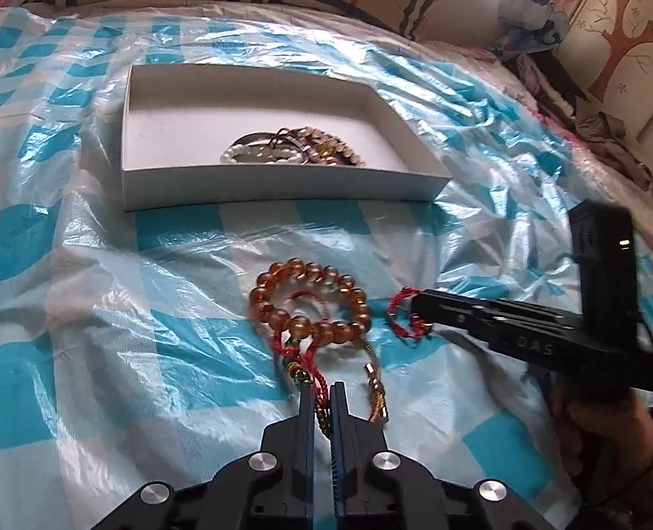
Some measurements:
| lens-to-surface at (135, 252) distance | 183 mm |
| the surface at (61, 368) observed depth | 117 mm |
| the surface at (99, 157) depth estimate | 221 mm |
| more distant: the surface at (490, 381) or the surface at (401, 236) | the surface at (401, 236) |
| the surface at (270, 27) depth value | 631 mm |
| the surface at (527, 461) depth estimate | 143 mm |
| Distance (the surface at (527, 461), the surface at (99, 157)) | 355 mm |
